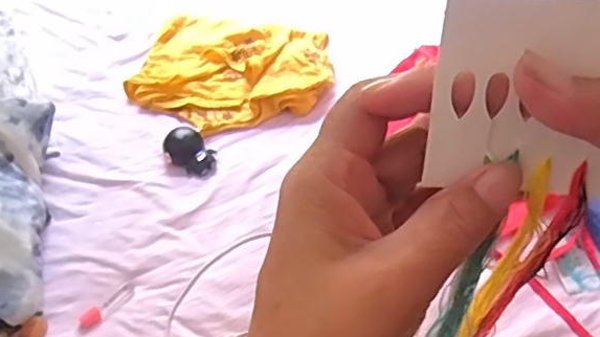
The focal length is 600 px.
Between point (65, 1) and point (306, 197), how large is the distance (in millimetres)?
1212

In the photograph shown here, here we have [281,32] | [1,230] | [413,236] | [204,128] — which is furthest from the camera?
[281,32]

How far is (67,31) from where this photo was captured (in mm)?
1192

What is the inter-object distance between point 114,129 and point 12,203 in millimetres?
244

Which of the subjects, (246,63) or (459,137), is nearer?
(459,137)

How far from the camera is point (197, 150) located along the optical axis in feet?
3.229

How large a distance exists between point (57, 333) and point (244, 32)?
0.645 m

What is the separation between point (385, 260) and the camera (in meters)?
0.178

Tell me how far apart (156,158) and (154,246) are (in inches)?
6.72

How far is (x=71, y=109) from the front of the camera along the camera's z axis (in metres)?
1.066

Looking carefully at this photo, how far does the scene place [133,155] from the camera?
3.293ft

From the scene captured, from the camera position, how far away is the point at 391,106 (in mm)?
201

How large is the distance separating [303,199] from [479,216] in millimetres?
55

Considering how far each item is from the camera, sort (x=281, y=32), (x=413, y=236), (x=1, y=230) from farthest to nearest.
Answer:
1. (x=281, y=32)
2. (x=1, y=230)
3. (x=413, y=236)

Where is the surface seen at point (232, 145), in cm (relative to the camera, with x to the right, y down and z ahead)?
(-11.3, -3.8, 100.3)

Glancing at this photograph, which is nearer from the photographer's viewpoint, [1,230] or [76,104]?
[1,230]

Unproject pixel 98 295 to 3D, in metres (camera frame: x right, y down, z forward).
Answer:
(-0.282, 0.179, 0.828)

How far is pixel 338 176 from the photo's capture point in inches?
7.81

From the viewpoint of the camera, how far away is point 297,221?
19.4cm

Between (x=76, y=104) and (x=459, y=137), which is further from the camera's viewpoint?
(x=76, y=104)

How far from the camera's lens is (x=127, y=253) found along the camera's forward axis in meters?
0.875

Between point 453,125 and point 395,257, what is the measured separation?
0.165 ft

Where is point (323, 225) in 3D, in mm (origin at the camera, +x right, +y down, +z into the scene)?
(7, 18, 191)
